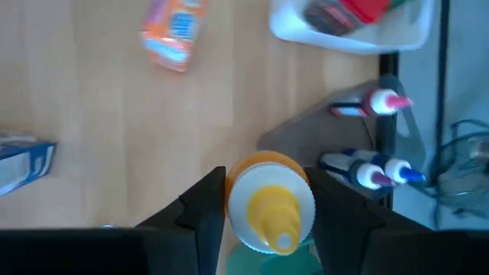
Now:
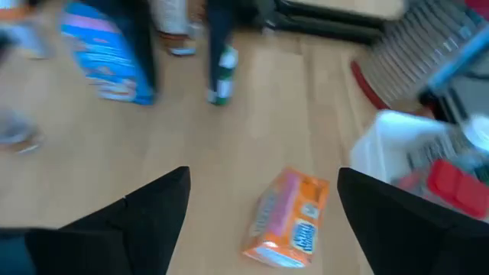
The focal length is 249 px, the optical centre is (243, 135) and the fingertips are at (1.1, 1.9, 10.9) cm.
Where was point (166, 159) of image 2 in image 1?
out of view
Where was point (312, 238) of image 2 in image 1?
[189, 27]
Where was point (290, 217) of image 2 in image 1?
[167, 7]
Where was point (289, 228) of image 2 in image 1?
[166, 17]
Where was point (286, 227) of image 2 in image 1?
[164, 16]
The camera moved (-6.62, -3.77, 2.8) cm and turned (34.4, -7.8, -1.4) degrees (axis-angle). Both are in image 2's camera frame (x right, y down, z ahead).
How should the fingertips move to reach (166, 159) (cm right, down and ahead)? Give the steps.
Same point in image 1: out of view, so can't triangulate
Estimated depth ~ 33.3 cm
Right of the camera ~ -10.4 cm
Down from the camera ~ 3.1 cm
Offset = (right, down, depth) - fingertips = (-10.4, 3.1, 33.3) - (1.1, 1.9, 10.9) = (-11.5, 1.2, 22.4) cm
Would the fingertips close on that exact spot? no
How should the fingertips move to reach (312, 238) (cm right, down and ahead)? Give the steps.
Same point in image 1: (189, 27)
Lens distortion: small
Without the rotation = (189, 27) rotated by (-34.4, 7.8, 1.4) degrees = (228, 183)
Parallax in x = 228 - 312 = -84 px
Pixels from centre = 228 - 243 = -15 px
Depth = (focal length * move right - pixels from centre * move ahead) / parallax = (249 * (-6.62) - (-15) * 2.8) / (-84) = (-1648.38 - (-42)) / (-84) = -1606.38 / (-84) = 19.1 cm
Right of the camera = (x - centre x) * depth / focal length = (312 - 243) * 19.1 / 249 = 5.3 cm
Down from the camera = (y - centre y) * depth / focal length = (238 - 135) * 19.1 / 249 = 7.9 cm
Offset = (right, down, depth) - fingertips = (5.3, 7.9, 19.1) - (1.1, 1.9, 10.9) = (4.2, 6.0, 8.2) cm
Would the fingertips close on that exact spot? no
